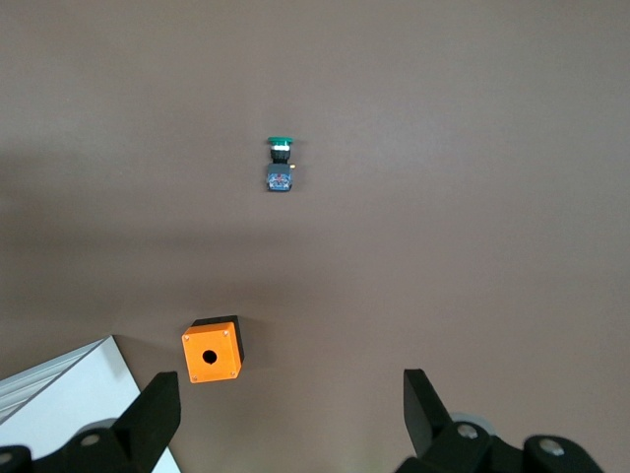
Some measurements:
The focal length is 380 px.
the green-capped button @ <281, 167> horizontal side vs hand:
left
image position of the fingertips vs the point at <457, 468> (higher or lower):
higher
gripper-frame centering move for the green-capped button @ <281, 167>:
left by 3.9 cm, then up by 11.7 cm
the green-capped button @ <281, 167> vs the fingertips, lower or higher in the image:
higher
